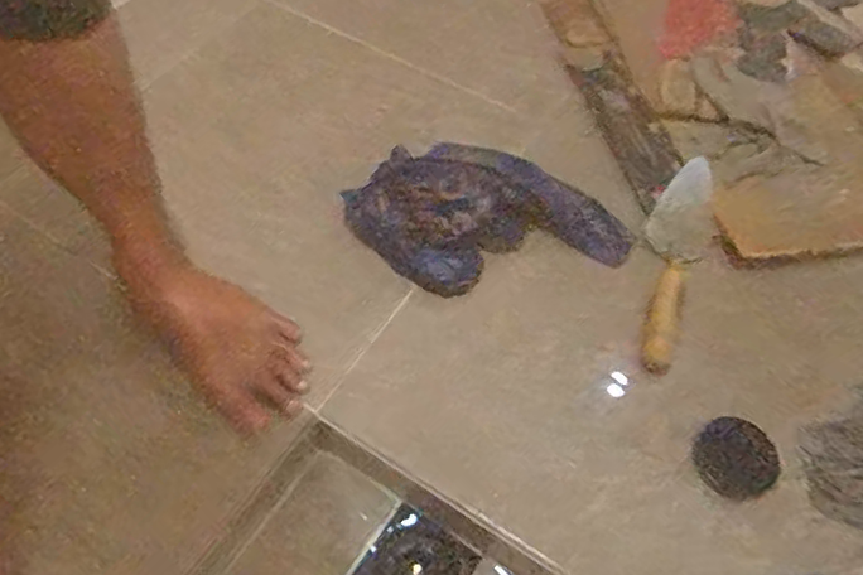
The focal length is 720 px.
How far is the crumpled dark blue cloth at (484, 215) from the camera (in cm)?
85.3
